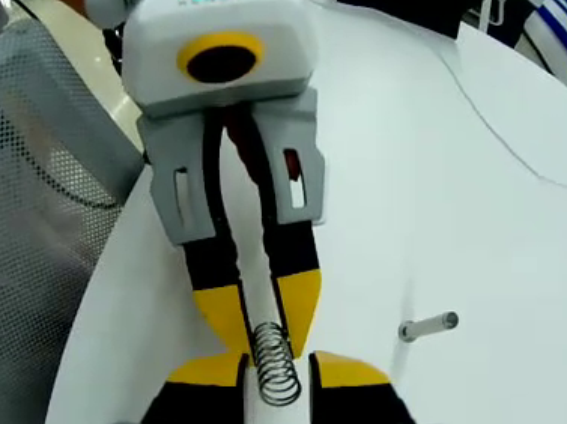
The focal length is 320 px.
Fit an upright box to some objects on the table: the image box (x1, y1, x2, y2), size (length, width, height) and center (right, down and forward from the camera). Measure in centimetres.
1. metal cylinder: [399, 311, 459, 343], [1.4, 1.1, 5.8], [9.4, 7.8, 18.9] cm

